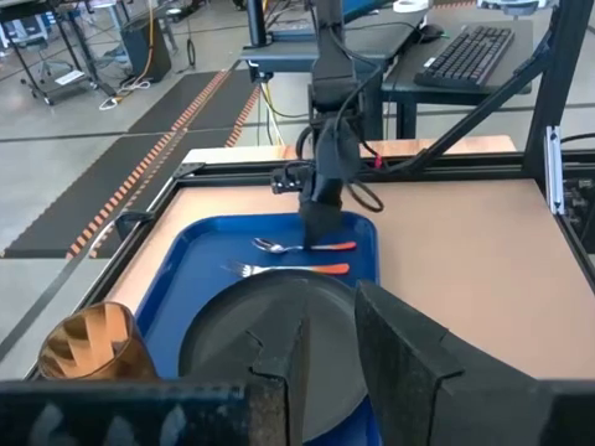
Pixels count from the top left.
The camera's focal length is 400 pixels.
Measure the point at <200, 41> to the point at <89, 223>, straight line.
[A] 540.3 centimetres
[B] 207.0 centimetres
[C] 334.5 centimetres
[D] 128.2 centimetres
C
What depth would a depth sensor at the camera report for the point at <200, 41>?
[A] 798.5 centimetres
[B] 472.4 centimetres
B
does the point at <408, 83> sit closer to the lens than the point at <189, 223> does
[A] Yes
[B] No
B
Depth reading at the point at <422, 100>?
[A] 101.9 centimetres
[B] 220.8 centimetres
A
Need depth of the point at <243, 118> from the camera.
[A] 296.0 centimetres
[B] 588.1 centimetres
A
Compared with the point at <397, 389>, is the point at <89, 223> farther from the camera?
[A] Yes
[B] No
A
